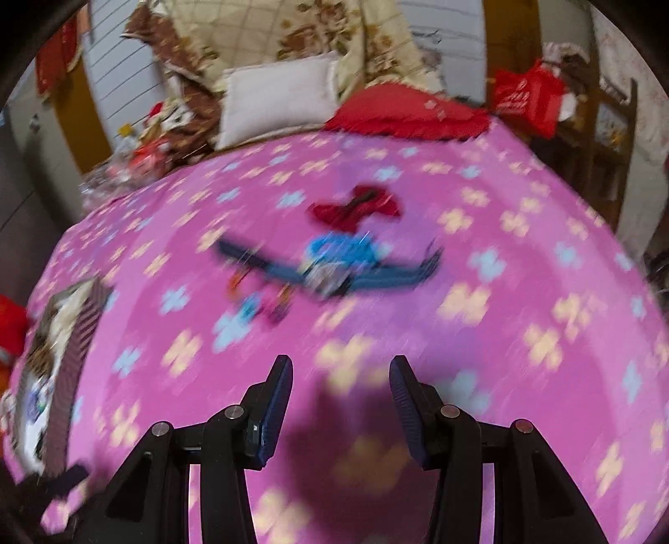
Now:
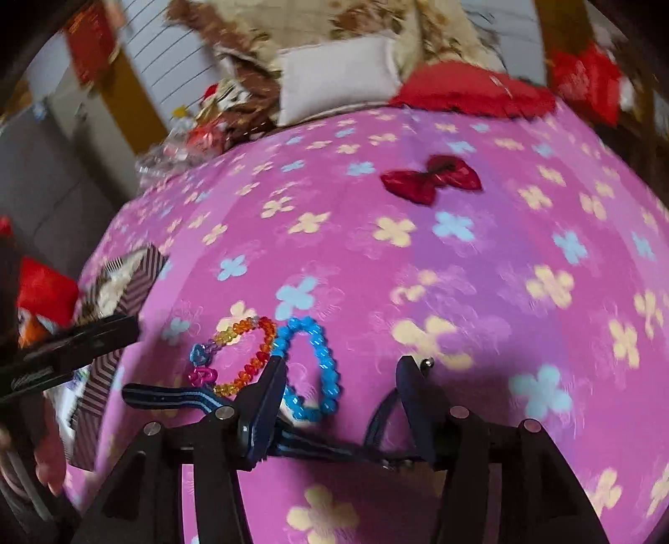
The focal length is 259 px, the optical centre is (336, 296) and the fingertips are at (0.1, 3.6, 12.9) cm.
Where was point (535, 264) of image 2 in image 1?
[453, 282]
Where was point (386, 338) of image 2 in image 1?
[314, 358]
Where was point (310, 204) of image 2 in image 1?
[245, 235]
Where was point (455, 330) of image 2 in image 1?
[377, 346]
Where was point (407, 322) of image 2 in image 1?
[334, 342]
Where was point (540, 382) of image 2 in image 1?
[455, 389]
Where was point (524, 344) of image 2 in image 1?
[441, 355]
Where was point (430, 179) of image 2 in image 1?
[356, 207]
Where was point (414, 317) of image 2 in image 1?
[341, 337]
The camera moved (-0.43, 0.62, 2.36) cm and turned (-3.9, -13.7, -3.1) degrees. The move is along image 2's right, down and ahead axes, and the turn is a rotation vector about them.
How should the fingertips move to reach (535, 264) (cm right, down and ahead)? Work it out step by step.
Same point in image 1: (453, 282)
Lens distortion: too large to triangulate
Depth: about 15.4 cm
Right of the camera: about 15.2 cm
Down from the camera: about -2.5 cm
From the fingertips = (right, down, depth) - fingertips = (15.2, -2.5, 15.4) - (0.1, 3.6, 12.9) = (15.1, -6.1, 2.5) cm
Is that point where the fingertips would close? no
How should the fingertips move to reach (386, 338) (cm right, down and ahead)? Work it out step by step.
Same point in image 1: (314, 358)
Lens distortion: too large to triangulate
Depth: about 16.1 cm
Right of the camera = (x - centre x) * depth / focal length = (386 - 336) * 16.1 / 259 = 3.1 cm
Down from the camera = (y - centre y) * depth / focal length = (338 - 296) * 16.1 / 259 = 2.6 cm
From the fingertips = (right, down, depth) - fingertips = (3.1, 2.6, 16.1) - (0.1, 3.6, 12.9) = (3.0, -1.0, 3.2) cm
Is that point where the fingertips would close? no
